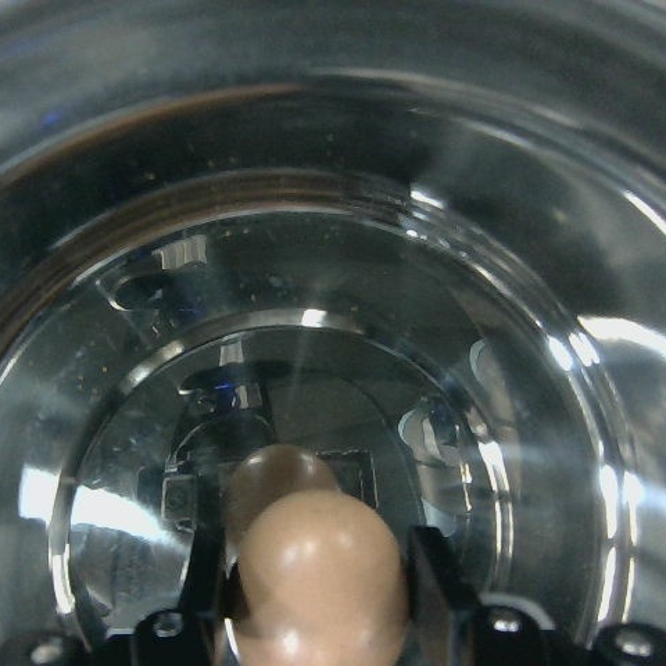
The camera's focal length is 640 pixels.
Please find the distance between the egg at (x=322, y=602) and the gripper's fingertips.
around 2.3 cm
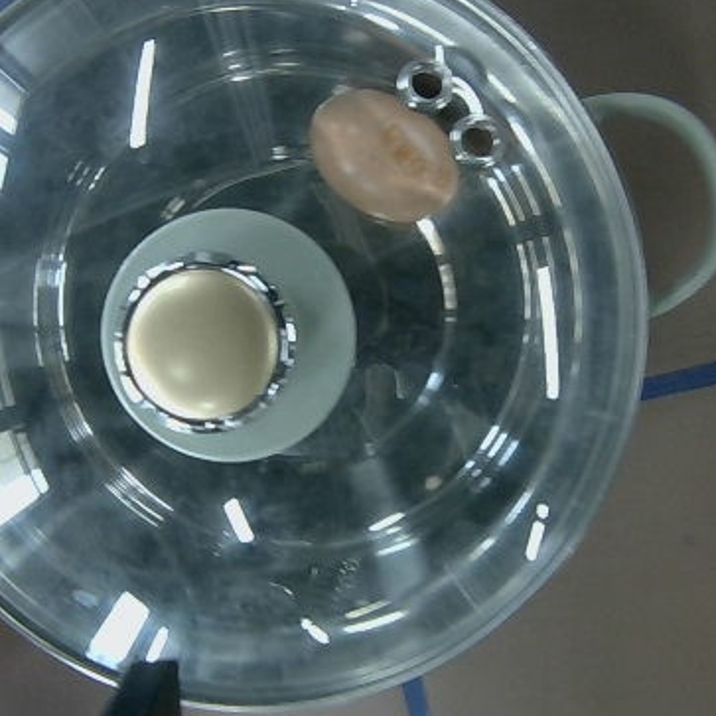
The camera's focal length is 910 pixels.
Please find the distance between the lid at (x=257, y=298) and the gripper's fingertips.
around 9.4 cm
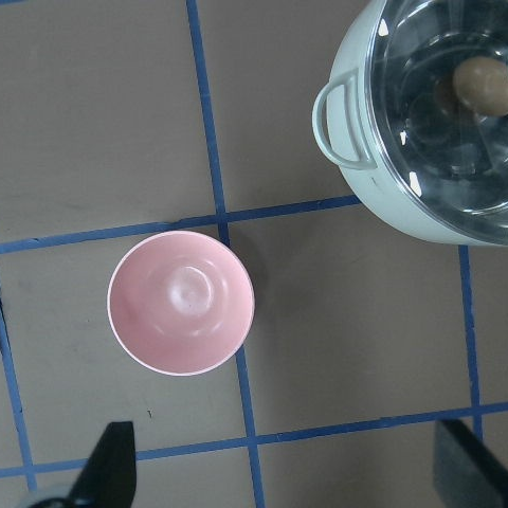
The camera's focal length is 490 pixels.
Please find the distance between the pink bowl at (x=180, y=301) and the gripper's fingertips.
around 34.4 cm
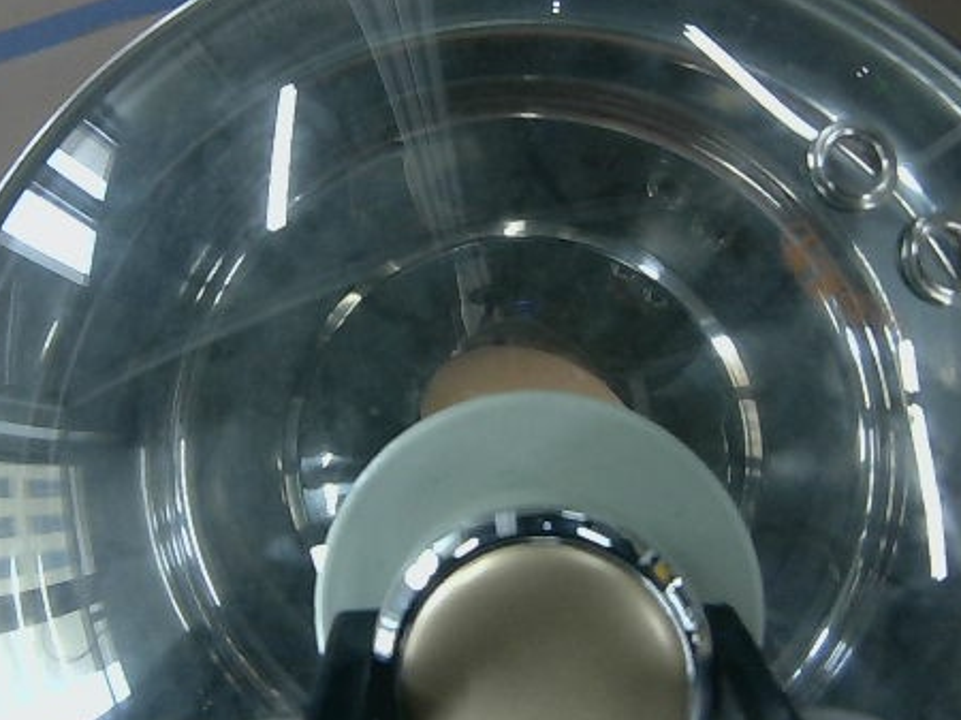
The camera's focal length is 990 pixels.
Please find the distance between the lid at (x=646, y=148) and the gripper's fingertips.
around 12.5 cm
